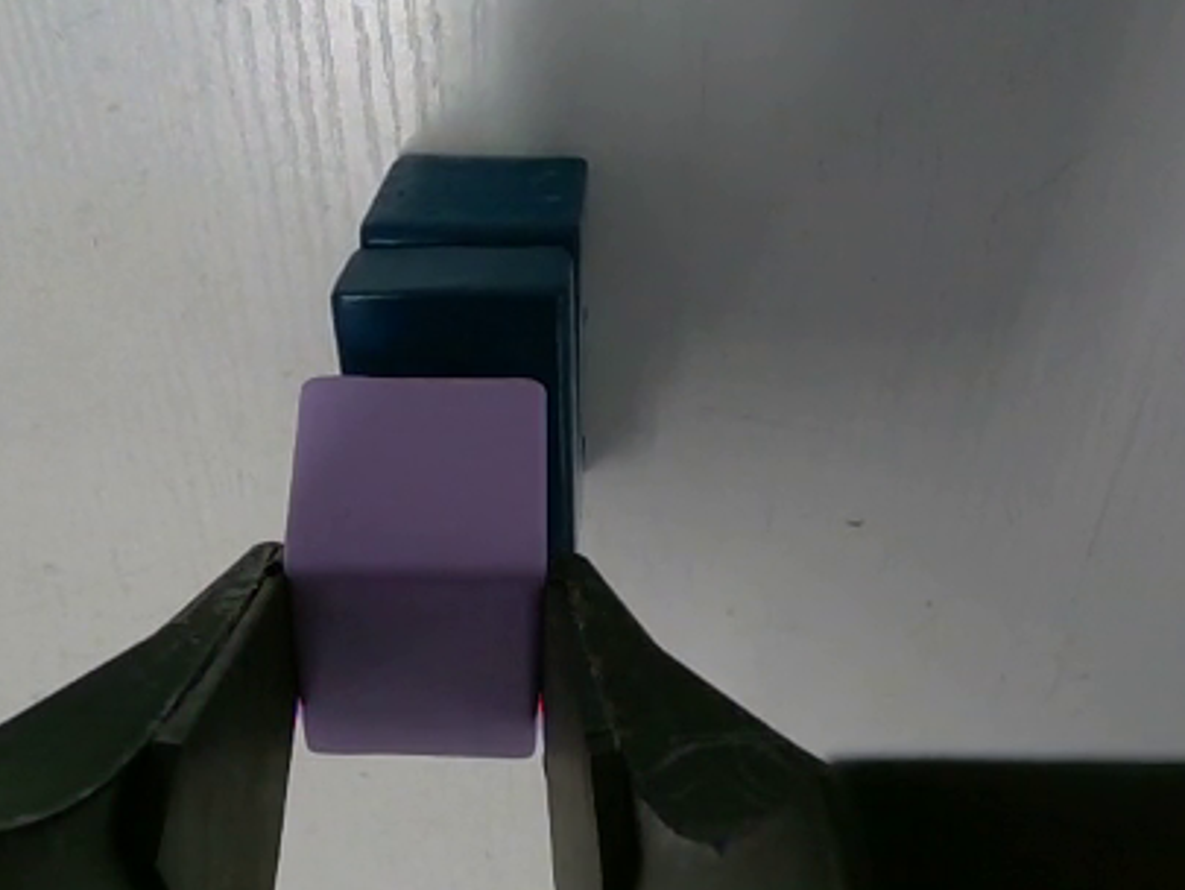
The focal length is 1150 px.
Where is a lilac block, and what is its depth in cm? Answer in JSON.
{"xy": [416, 554], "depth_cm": 13.4}
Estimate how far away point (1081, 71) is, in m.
0.16
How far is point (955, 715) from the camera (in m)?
0.23
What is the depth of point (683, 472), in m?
0.20
